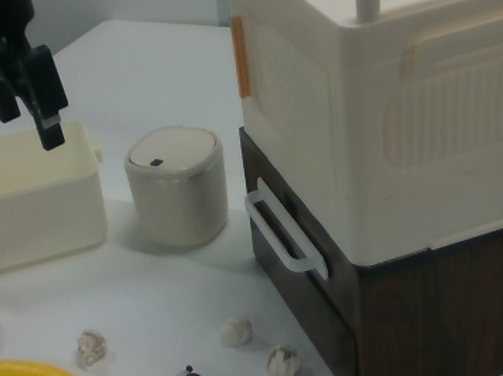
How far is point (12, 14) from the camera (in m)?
0.755
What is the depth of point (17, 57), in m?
0.768
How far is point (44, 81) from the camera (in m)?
0.760
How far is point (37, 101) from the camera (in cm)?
76.6
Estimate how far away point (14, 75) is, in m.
0.788
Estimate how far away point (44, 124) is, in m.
0.795
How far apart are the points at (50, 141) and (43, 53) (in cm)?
8.9
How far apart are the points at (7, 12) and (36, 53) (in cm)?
4.4
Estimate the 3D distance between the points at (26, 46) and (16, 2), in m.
0.040
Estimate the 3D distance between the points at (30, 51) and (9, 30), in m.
0.030
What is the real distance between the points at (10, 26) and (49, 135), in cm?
10.5
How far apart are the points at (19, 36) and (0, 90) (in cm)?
11.0
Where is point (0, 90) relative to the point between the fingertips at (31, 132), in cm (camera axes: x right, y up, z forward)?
-3.3, 4.4, 1.1
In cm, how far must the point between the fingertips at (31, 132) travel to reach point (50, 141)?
5.6
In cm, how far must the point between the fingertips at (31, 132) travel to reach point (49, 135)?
5.8
